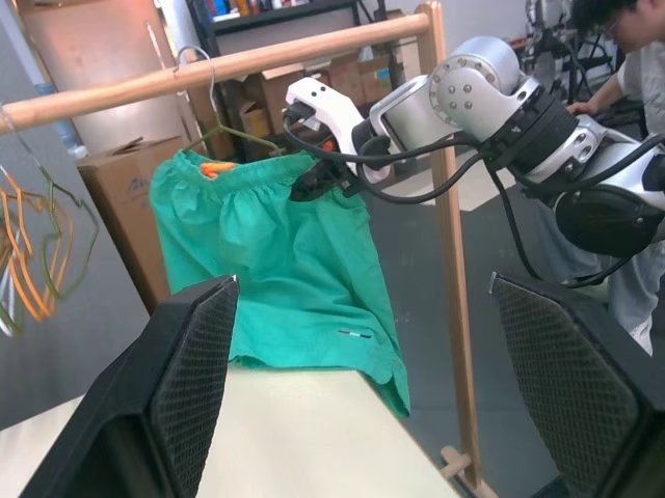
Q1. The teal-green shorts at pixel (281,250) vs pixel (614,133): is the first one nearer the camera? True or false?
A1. false

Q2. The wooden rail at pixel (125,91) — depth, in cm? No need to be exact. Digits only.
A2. 47

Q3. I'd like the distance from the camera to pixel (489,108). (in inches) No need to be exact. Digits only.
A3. 11

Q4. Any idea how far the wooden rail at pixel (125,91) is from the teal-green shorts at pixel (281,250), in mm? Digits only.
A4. 255

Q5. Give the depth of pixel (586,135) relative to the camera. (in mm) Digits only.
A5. 292

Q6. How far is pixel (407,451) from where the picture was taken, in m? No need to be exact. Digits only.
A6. 0.32

